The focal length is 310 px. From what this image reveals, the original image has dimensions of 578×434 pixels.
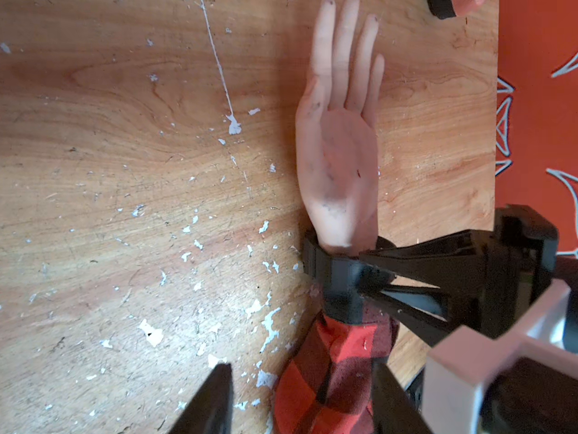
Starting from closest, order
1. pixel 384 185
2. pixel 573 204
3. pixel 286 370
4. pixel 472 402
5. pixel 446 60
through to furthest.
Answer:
pixel 472 402, pixel 286 370, pixel 384 185, pixel 446 60, pixel 573 204

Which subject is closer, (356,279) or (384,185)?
(356,279)

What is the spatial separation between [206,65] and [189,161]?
6.1cm

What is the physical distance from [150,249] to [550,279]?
0.229 m

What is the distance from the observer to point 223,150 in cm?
21.8

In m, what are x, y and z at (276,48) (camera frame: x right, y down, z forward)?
(-0.009, -0.123, 0.235)

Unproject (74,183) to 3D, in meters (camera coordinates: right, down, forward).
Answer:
(-0.114, -0.017, 0.168)

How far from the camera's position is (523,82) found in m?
0.565

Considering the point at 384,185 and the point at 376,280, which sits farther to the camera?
the point at 384,185

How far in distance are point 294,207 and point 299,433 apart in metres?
0.168

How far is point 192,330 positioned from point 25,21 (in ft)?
0.610

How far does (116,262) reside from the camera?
0.606 feet

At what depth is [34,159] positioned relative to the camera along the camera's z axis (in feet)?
0.512

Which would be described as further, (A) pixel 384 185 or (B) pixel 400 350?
(B) pixel 400 350

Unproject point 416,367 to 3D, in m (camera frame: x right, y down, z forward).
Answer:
(0.184, 0.200, 0.439)

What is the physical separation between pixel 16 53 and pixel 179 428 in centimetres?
17.4

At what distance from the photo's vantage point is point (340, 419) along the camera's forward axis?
24.6cm

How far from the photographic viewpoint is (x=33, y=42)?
15.0cm

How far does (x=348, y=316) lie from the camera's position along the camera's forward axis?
245 mm

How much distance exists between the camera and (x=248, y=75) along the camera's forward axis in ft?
0.734

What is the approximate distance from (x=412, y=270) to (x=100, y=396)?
20.4cm

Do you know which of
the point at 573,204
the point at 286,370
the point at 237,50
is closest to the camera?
the point at 237,50

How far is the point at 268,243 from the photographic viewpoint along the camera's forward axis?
252 millimetres
